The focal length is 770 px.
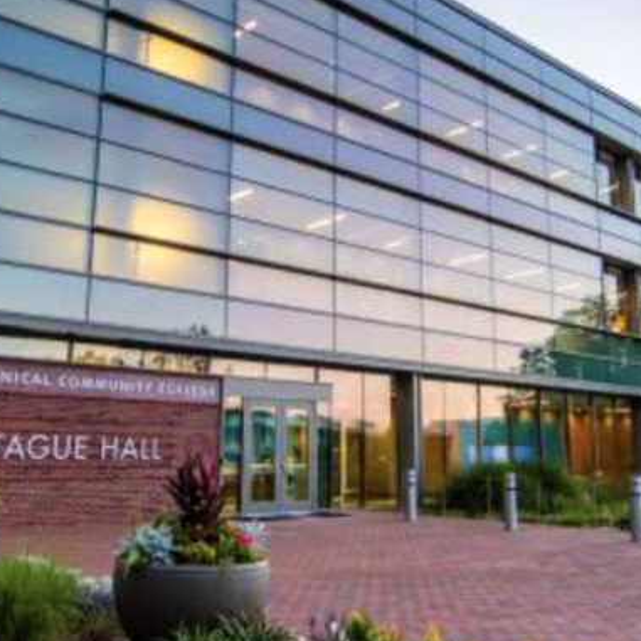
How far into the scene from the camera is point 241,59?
20.5 metres

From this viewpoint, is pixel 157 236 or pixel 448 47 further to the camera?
pixel 448 47

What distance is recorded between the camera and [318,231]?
21204mm

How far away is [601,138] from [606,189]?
2.15 metres

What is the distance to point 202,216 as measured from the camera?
18828 millimetres

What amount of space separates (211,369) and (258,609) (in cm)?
1320

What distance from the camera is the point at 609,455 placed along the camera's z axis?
1150 inches

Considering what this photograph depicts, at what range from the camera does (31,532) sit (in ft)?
46.5

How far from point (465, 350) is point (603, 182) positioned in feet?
43.5

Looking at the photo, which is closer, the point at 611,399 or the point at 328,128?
the point at 328,128

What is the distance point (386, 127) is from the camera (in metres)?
23.9

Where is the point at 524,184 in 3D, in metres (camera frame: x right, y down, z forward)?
(7.38, -4.94, 27.89)

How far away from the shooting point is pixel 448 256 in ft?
80.0

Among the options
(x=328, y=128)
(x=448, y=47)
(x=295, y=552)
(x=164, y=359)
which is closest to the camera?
(x=295, y=552)

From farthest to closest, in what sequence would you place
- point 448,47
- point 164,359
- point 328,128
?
point 448,47, point 328,128, point 164,359

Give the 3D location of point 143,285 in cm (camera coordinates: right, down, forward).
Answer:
(-395, -79, 1733)

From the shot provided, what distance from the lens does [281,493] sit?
19.1 metres

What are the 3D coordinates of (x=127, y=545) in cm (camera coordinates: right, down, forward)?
(-136, 158, 544)

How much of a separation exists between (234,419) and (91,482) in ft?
13.3

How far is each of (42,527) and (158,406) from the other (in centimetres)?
343

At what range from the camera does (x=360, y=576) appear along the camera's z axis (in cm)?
953

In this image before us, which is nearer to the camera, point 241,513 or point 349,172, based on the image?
point 241,513

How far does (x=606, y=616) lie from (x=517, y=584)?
186cm
